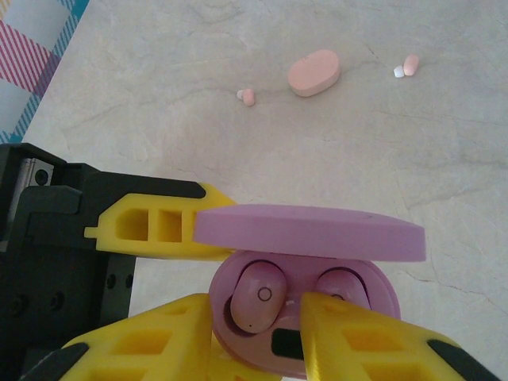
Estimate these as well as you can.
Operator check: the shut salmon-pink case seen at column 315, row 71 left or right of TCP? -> right
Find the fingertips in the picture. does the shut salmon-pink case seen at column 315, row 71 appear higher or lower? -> higher
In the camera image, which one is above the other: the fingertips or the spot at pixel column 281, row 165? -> the spot at pixel column 281, row 165
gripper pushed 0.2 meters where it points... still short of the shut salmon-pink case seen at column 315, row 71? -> yes
